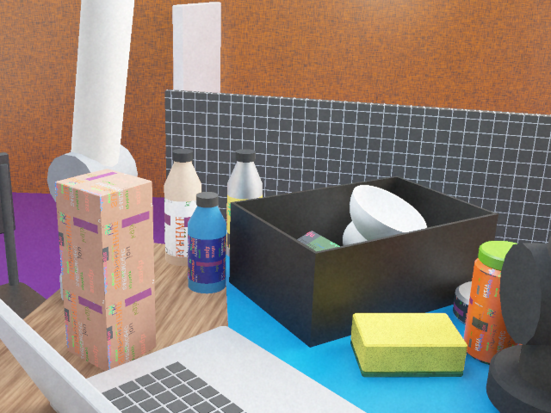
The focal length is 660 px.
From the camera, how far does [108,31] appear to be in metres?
0.738

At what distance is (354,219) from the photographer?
34.14 inches

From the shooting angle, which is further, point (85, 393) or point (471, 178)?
point (471, 178)

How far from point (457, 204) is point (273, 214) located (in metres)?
0.263

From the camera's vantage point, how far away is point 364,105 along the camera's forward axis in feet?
3.888

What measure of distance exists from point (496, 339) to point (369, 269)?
16.0 centimetres

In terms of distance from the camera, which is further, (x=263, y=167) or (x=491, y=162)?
(x=263, y=167)

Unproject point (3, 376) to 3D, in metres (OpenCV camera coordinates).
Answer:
(-0.291, 0.182, 0.699)

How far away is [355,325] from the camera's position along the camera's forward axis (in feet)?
2.500

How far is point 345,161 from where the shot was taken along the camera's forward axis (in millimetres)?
1224

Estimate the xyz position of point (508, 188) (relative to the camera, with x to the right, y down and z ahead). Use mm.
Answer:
(412, -31, 1180)

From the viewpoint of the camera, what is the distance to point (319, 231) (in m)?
0.993

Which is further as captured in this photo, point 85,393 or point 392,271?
point 392,271

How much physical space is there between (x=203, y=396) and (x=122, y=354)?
120mm

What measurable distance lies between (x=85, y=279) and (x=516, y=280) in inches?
17.33

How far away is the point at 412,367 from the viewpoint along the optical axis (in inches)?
28.45

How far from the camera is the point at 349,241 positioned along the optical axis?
0.975m
